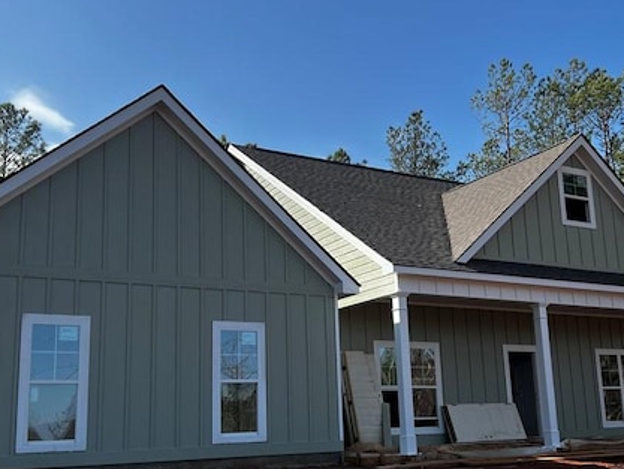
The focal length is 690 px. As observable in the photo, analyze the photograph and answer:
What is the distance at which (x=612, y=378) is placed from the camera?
52.7 ft

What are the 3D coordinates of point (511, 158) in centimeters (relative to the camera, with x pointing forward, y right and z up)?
(3224, 934, 357)

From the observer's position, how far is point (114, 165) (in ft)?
32.7

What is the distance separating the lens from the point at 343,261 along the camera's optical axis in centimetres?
1289

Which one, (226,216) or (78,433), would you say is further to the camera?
(226,216)

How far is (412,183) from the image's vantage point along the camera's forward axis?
17.1 meters

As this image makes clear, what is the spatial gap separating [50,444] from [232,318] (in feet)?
9.87

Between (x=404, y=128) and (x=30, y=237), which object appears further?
(x=404, y=128)

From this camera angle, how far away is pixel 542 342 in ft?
41.0

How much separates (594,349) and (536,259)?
3700 millimetres

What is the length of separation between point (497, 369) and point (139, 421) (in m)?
8.06

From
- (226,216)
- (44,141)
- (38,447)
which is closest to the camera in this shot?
(38,447)

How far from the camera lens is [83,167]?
970 centimetres

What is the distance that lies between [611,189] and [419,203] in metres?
4.24

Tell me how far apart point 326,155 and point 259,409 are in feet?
98.0

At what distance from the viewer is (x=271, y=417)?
10207 millimetres

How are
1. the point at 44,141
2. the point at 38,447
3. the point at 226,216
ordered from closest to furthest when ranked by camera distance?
the point at 38,447 < the point at 226,216 < the point at 44,141

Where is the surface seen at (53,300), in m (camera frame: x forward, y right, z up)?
(9.05, -3.41, -0.87)

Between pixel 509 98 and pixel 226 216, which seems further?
pixel 509 98

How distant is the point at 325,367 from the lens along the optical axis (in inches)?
428

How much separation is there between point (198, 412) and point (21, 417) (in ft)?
7.63

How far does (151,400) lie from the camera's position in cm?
938

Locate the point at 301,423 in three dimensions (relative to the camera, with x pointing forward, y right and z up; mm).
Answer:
(10454, -160, -2900)
